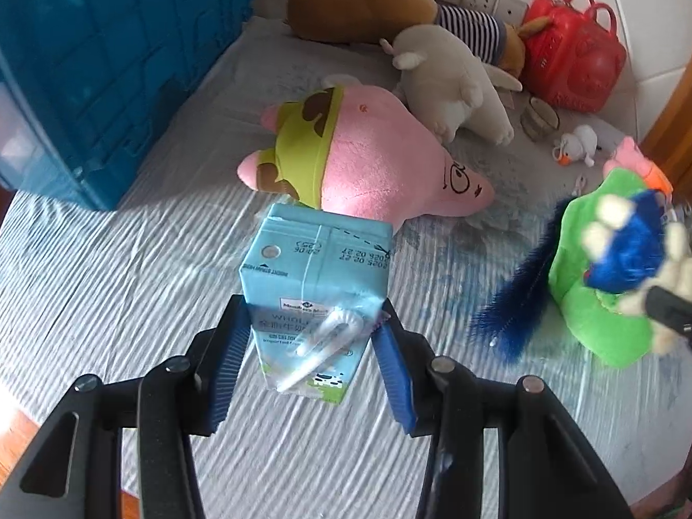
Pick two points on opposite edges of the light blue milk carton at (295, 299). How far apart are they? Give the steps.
Actual size ≈ 4.7 cm
Opposite edges: (243, 289), (379, 316)
Size in the image = √((379 - 243)² + (316 - 289)²) = 139 px
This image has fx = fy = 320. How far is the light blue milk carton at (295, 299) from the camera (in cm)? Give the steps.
Depth = focal length · actual size / size in the image = 320 · 4.7 / 139 = 10.8 cm
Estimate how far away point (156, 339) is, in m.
0.271
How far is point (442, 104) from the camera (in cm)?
38.3
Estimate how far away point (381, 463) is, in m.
0.214
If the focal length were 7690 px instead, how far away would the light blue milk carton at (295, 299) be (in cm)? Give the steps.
Depth = focal length · actual size / size in the image = 7690 · 4.7 / 139 = 260.0 cm
